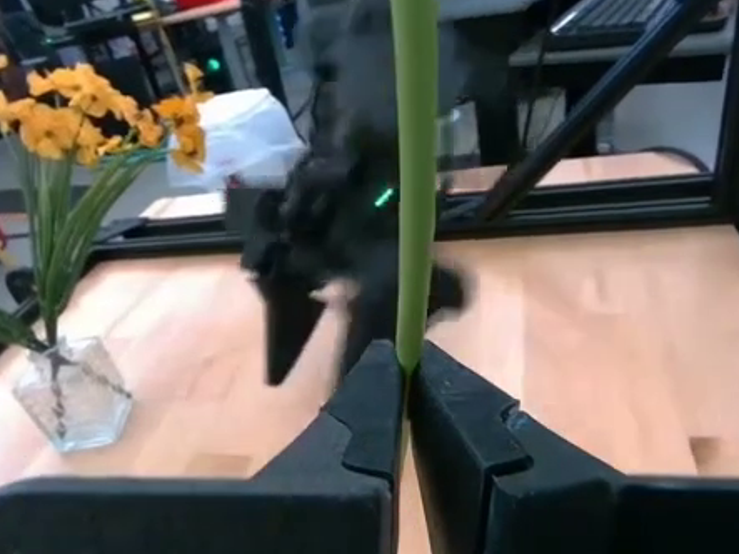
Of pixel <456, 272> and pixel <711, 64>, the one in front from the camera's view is pixel <456, 272>.
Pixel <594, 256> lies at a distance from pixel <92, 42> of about 4267 millimeters.
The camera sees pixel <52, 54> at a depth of 3902 millimeters.
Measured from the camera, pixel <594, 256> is 510 millimeters away.
